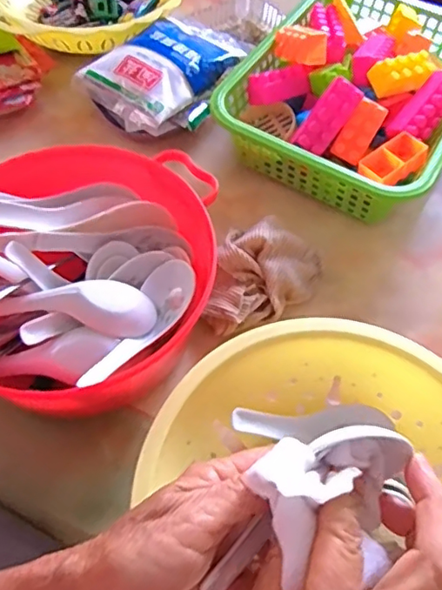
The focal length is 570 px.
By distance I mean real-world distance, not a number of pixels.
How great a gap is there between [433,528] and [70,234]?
322mm

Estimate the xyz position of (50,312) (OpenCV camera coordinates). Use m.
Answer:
(-0.124, 0.012, 0.424)

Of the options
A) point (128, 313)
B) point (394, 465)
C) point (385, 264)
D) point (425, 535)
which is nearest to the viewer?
point (425, 535)

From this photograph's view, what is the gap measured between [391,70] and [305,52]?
8.6 centimetres

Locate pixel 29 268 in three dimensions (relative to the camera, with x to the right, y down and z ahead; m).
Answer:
(-0.145, -0.021, 0.435)

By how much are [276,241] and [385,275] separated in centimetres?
12.1

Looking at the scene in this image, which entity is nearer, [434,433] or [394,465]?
[394,465]

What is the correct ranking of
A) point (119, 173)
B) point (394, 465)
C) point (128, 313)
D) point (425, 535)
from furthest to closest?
1. point (119, 173)
2. point (128, 313)
3. point (394, 465)
4. point (425, 535)

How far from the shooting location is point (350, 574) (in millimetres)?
244

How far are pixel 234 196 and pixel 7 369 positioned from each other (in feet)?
0.873

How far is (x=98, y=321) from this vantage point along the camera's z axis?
0.424 meters

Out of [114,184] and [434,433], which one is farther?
[114,184]

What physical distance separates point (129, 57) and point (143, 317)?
1.018ft

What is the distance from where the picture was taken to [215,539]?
0.887ft

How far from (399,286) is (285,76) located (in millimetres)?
237

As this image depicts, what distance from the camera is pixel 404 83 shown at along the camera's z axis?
54.5cm

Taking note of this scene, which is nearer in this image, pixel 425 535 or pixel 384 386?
pixel 425 535

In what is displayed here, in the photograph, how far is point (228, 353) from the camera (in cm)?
41.1

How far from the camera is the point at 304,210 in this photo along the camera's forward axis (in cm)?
57.0

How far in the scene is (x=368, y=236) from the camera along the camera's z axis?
56.3 cm

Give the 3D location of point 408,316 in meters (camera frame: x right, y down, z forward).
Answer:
(0.167, 0.018, 0.509)

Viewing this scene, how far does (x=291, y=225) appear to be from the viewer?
558 millimetres

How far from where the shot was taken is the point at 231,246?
491 mm
